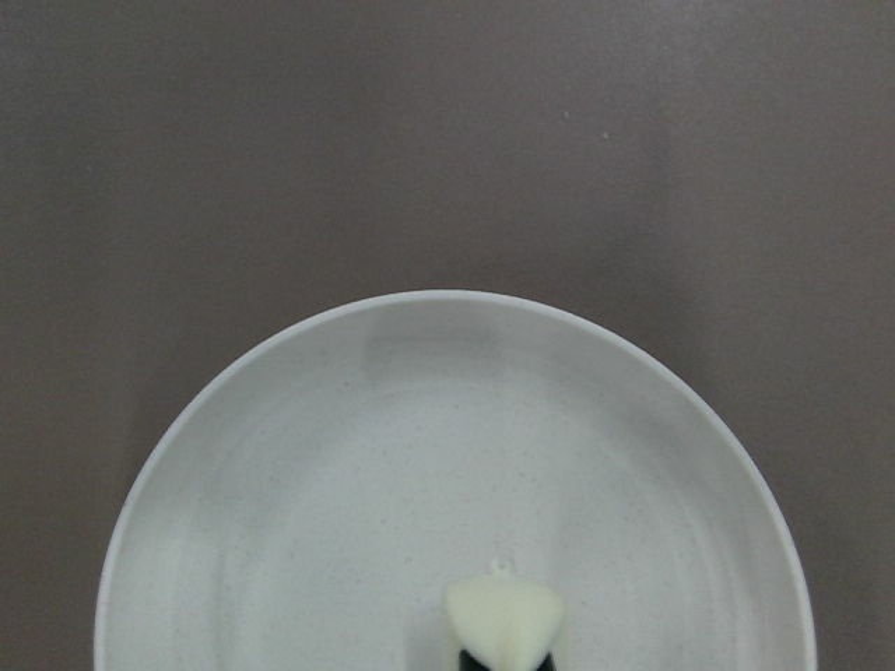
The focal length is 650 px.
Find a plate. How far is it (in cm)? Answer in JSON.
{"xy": [409, 439], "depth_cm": 20.4}
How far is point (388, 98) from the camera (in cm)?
21.6
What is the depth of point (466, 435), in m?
0.203
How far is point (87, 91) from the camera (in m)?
0.226
